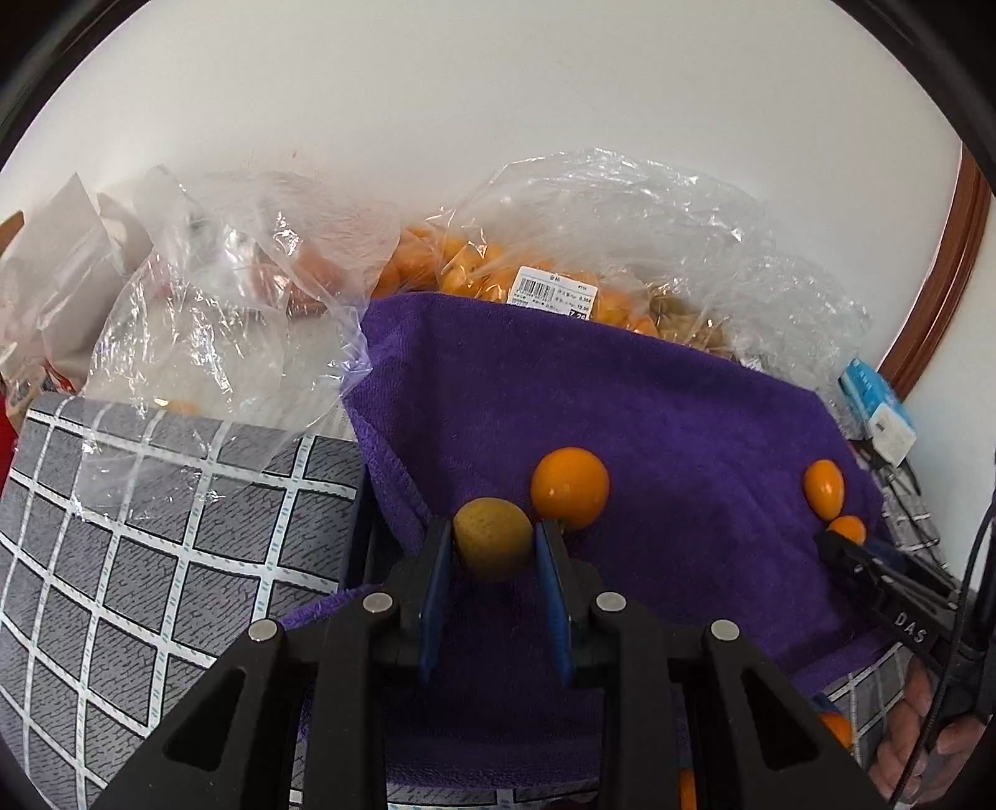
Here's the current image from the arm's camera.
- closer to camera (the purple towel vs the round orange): the round orange
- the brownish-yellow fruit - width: 2.4cm
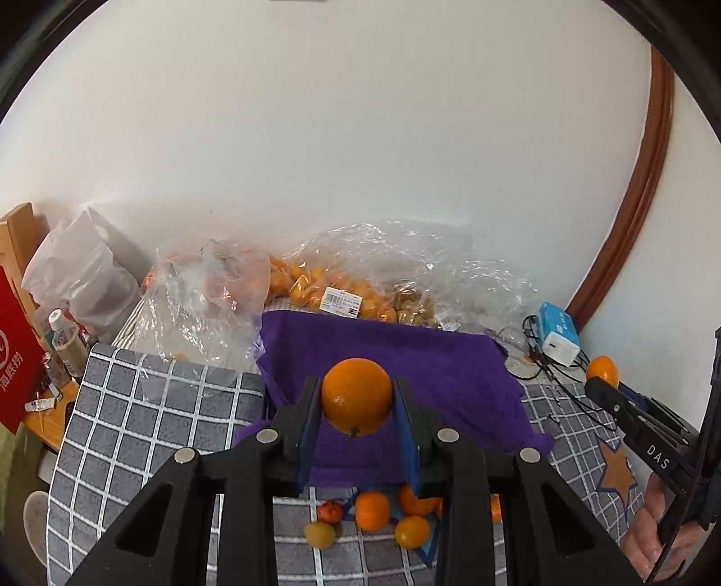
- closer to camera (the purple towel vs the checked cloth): the checked cloth
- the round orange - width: 2.8cm
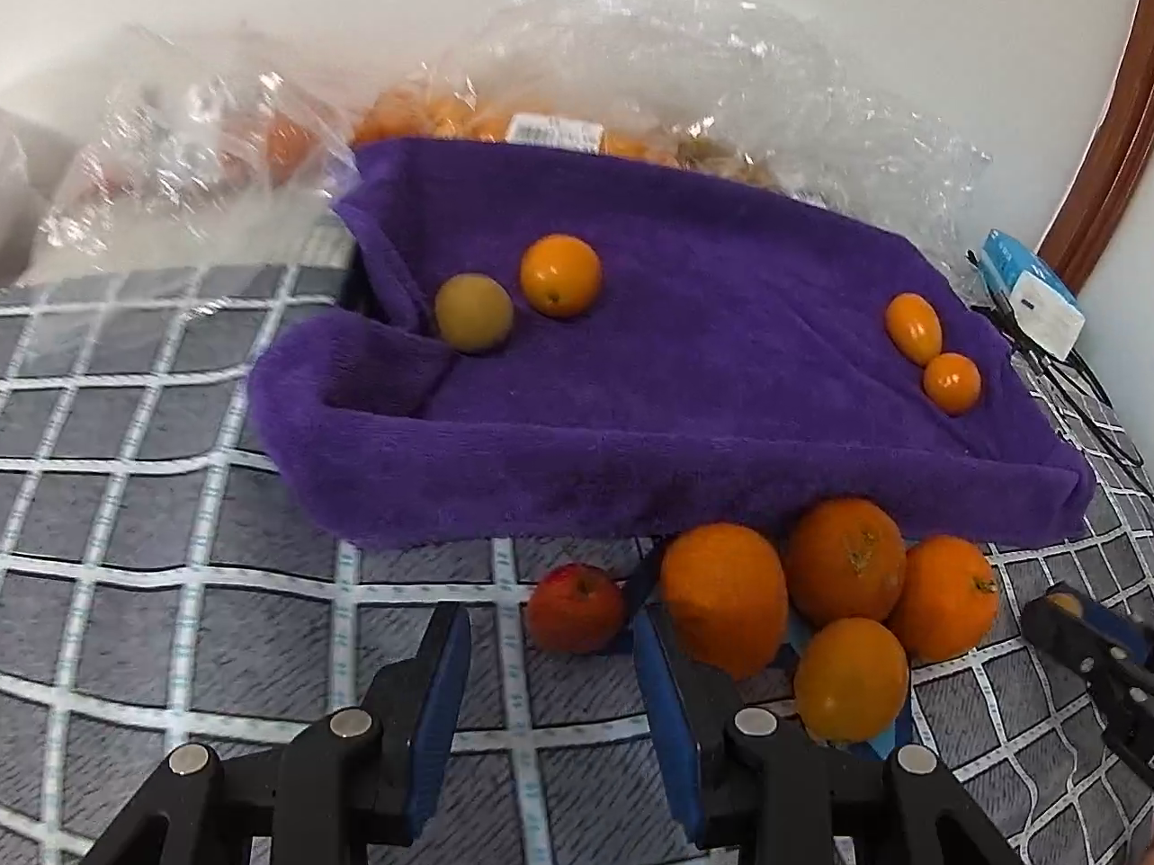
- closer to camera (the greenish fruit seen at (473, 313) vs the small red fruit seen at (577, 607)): the small red fruit
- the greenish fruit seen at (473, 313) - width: 2.7cm
